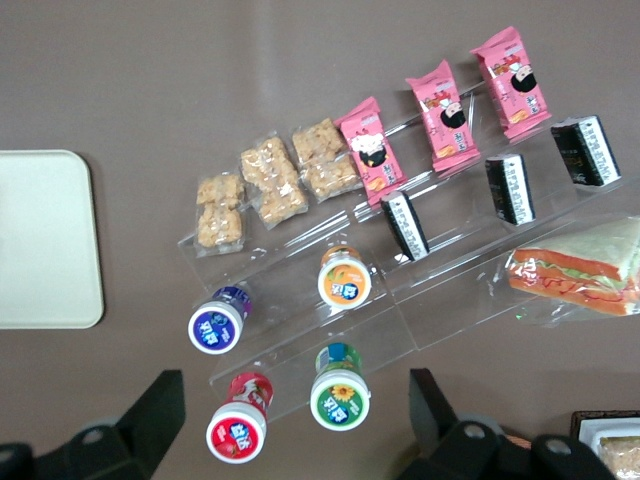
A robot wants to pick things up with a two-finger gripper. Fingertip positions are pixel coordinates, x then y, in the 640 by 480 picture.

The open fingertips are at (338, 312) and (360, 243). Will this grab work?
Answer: Yes

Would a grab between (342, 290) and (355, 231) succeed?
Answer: No

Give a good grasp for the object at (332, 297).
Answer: [[310, 281], [377, 273]]

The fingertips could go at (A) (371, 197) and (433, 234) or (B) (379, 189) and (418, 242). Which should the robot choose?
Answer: A

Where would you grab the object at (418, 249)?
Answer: [[382, 232], [423, 214]]

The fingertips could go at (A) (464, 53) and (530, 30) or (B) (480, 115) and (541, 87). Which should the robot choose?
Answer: B

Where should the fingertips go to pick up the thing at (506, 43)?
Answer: [[473, 105], [536, 71]]

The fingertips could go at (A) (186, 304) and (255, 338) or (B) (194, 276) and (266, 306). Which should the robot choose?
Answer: A

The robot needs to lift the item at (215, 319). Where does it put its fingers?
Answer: [[194, 300], [248, 339]]

